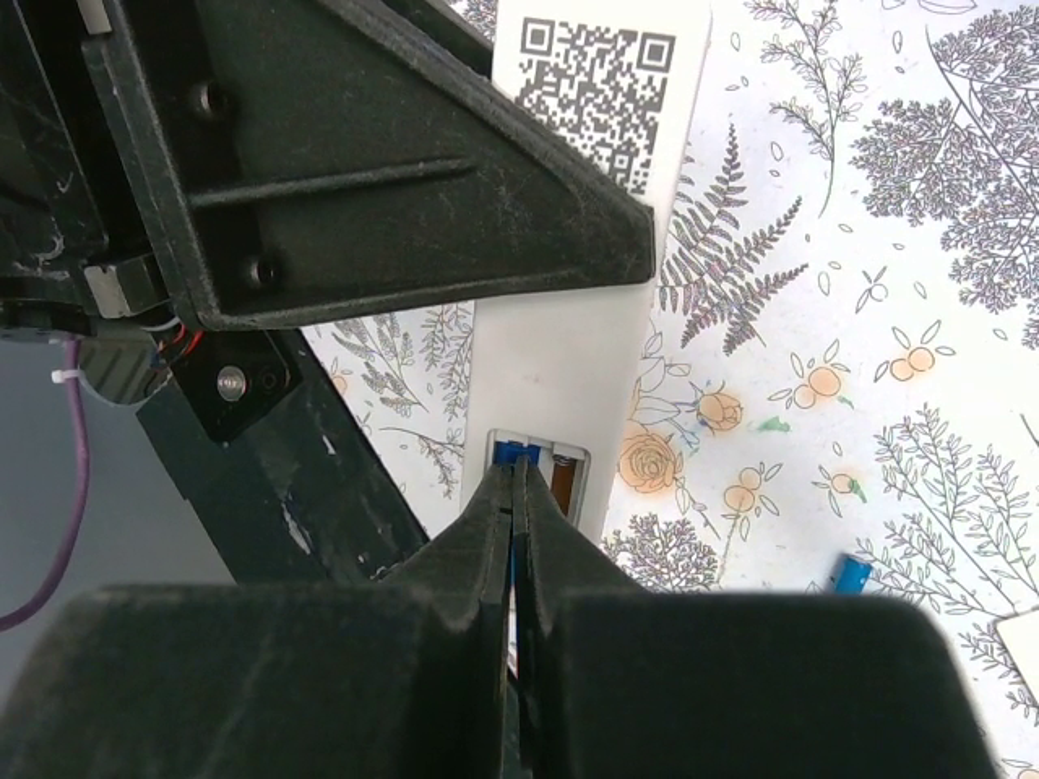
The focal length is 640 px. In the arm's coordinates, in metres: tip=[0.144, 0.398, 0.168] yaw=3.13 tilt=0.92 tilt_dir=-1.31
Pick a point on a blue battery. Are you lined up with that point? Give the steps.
Blue battery: pixel (853, 576)
Going straight down, the gripper lands at: (630, 439)
Error right in the picture ≈ 0.092 m
Error up in the picture ≈ -0.054 m
Picture right, in the arm's axes = (cos(yaw), sin(yaw)) = (cos(3.13), sin(3.13)) = (-1.000, 0.012)
Picture up, in the arm's axes = (-sin(yaw), cos(yaw)) = (-0.012, -1.000)
Move = error right · picture right + error up · picture up = 0.092 · (-1.000, 0.012) + (-0.054) · (-0.012, -1.000) = (-0.091, 0.055) m
New position = tip + move = (0.144, 0.398) + (-0.091, 0.055) = (0.053, 0.453) m
Length of the move = √((-0.091)² + 0.055²) = 0.106 m
Lined up (within 0.02 m)? 0.106 ≥ 0.02, so no
